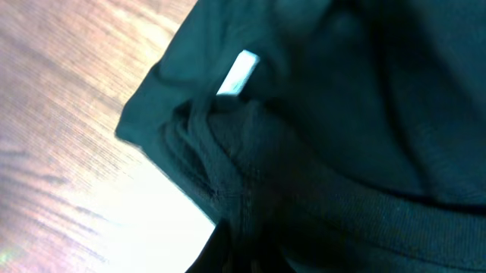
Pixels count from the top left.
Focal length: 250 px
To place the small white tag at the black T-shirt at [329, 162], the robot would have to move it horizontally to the right in the image.
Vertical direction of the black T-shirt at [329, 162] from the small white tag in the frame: down
